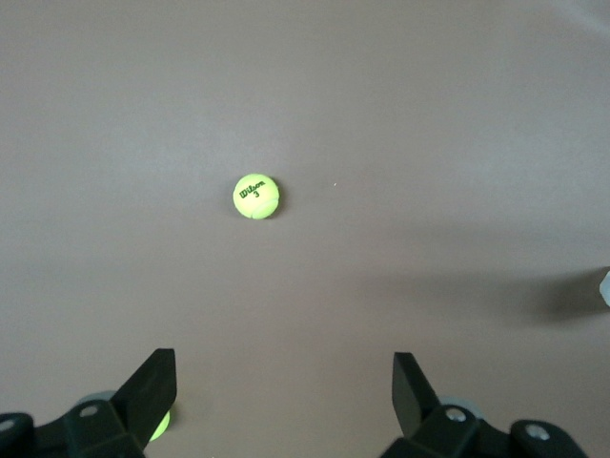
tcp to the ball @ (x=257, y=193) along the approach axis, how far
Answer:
0.385 metres
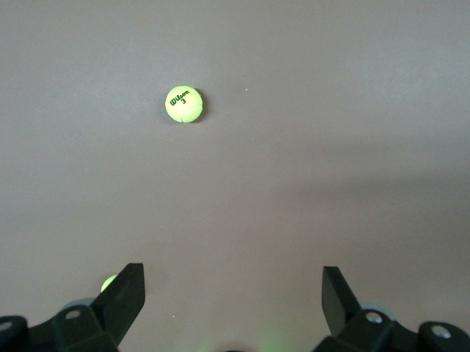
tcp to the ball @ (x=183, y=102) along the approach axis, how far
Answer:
0.401 metres
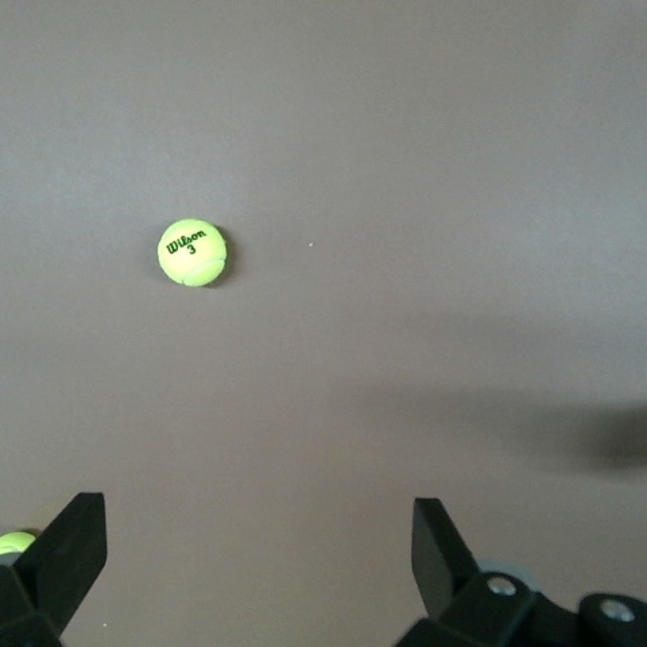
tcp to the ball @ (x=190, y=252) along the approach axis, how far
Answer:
0.360 metres
